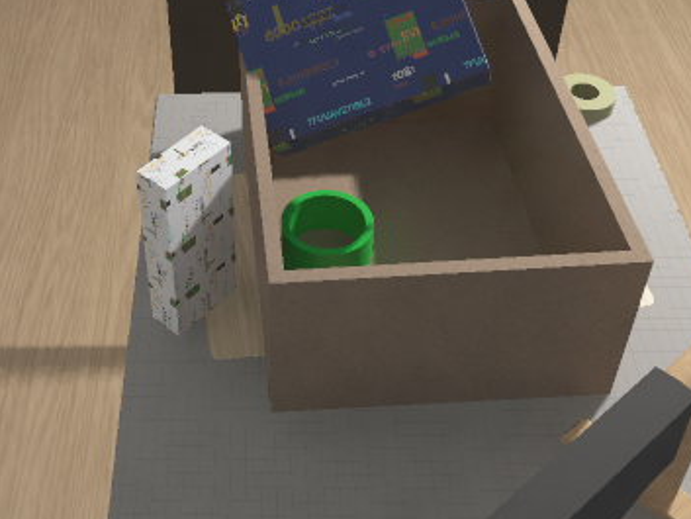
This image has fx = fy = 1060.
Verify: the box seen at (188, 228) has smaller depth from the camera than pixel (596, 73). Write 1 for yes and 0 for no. 1
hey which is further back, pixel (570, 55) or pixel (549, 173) Pixel (570, 55)
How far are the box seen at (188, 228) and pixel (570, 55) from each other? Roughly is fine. Roughly 2118 mm
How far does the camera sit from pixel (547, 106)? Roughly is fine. Roughly 1050 mm
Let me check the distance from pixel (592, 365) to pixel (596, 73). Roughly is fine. Roughly 1975 mm
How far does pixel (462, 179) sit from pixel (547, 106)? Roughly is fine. Roughly 158 mm
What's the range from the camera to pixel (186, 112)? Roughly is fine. Roughly 1247 mm
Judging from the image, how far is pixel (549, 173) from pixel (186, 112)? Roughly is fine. Roughly 435 mm
